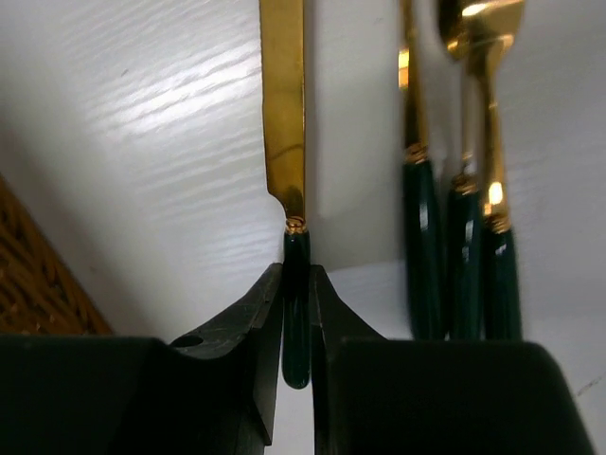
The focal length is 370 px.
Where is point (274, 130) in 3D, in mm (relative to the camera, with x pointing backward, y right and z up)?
(-123, -12, 31)

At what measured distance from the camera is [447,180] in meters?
0.128

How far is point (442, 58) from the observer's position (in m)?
0.111

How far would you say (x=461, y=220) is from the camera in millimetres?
126

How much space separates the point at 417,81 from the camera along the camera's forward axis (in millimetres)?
113

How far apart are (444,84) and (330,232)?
6.5 cm

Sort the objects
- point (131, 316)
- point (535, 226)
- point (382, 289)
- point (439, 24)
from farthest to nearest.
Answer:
1. point (131, 316)
2. point (382, 289)
3. point (535, 226)
4. point (439, 24)

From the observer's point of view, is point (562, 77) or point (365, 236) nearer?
point (562, 77)

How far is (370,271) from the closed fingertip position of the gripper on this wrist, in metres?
0.030

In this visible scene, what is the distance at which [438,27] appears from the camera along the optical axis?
10.6 centimetres

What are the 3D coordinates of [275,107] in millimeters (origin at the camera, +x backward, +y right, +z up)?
(-120, -12, 38)

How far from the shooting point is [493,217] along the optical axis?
0.416 ft

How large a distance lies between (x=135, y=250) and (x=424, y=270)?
0.393 ft

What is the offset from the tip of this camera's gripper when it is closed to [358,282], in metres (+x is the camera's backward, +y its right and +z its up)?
(-0.005, 0.025, -0.005)

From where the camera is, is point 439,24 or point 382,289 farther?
point 382,289

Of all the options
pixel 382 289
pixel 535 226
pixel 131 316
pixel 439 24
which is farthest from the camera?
pixel 131 316

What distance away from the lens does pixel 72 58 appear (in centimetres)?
12.4

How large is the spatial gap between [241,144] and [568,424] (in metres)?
0.120

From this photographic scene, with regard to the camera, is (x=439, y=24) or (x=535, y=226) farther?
(x=535, y=226)

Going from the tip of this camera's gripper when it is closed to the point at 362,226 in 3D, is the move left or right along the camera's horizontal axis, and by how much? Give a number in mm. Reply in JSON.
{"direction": "right", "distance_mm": 25}

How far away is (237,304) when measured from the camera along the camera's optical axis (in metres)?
0.099

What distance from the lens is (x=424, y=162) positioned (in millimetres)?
121

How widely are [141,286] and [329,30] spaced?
133 mm

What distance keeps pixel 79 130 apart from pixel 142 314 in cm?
8.8

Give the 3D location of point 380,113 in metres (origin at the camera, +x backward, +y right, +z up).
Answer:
(-0.121, 0.022, 0.036)

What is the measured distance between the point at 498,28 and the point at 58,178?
0.164 m

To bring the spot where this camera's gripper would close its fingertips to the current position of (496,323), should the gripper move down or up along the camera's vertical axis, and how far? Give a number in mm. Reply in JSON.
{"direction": "down", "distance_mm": 19}
